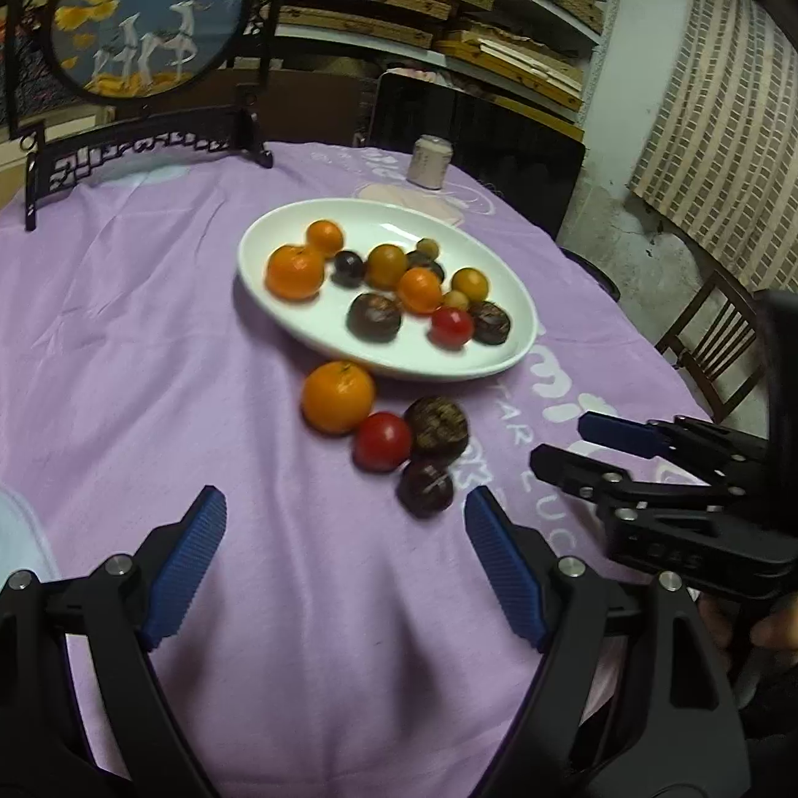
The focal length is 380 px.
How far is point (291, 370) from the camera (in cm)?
24.0
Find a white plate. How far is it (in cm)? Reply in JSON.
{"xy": [399, 228], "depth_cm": 38.2}
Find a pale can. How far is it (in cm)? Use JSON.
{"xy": [434, 153], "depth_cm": 52.4}
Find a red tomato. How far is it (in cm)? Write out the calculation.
Pixel: (382, 441)
Opposite edges: (380, 471), (385, 411)
Size in the image = √((385 - 380)² + (471 - 411)²) = 60 px
Physical size ≈ 3.2 cm
Distance = focal length · physical size / size in the image = 380 · 3.2 / 60 = 20.3 cm
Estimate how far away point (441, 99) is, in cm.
96.6
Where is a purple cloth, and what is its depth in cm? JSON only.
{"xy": [92, 364], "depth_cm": 21.0}
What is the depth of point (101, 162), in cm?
39.0
